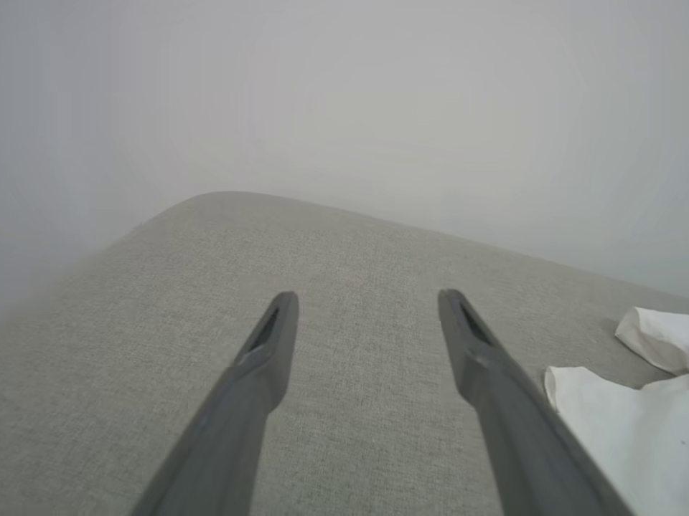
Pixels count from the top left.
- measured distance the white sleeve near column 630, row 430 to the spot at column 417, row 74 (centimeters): 47
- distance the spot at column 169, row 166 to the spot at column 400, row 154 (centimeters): 41
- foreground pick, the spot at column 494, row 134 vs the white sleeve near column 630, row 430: white sleeve near column 630, row 430
